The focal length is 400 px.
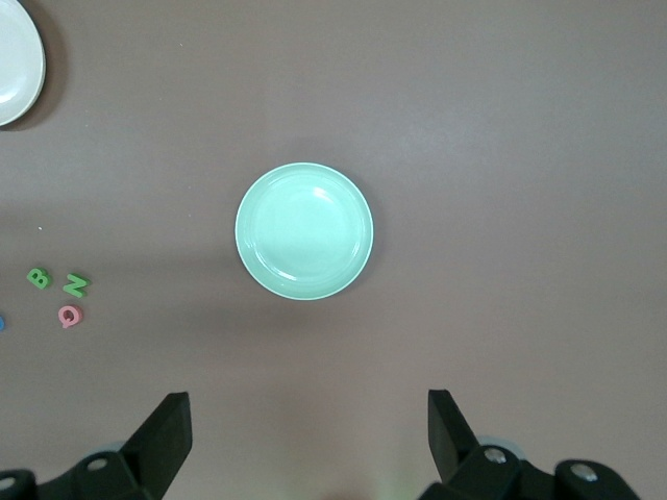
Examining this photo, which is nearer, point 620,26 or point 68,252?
point 620,26

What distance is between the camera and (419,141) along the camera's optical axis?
22.70 inches

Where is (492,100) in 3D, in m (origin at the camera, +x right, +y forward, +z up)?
(0.220, 0.564, 0.213)

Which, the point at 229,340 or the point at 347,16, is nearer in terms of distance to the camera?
the point at 347,16

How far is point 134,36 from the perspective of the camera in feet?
1.871

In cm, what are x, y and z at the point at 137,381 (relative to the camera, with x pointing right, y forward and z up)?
(-32.4, 65.2, -21.2)

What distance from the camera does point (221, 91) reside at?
0.577m

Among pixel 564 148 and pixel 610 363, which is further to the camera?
pixel 610 363

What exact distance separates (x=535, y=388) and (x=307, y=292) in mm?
386

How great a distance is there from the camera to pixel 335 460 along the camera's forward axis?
660 millimetres

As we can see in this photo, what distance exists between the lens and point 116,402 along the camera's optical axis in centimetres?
66.0

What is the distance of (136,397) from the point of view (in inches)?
25.87

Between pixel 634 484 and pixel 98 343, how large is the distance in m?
0.892

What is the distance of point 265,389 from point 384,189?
0.366 m

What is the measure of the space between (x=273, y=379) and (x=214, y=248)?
22.8 cm

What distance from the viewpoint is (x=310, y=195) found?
591 millimetres

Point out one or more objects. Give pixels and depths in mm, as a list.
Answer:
- mint green plate [304,230]: 600 mm

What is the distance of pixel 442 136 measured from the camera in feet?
1.884
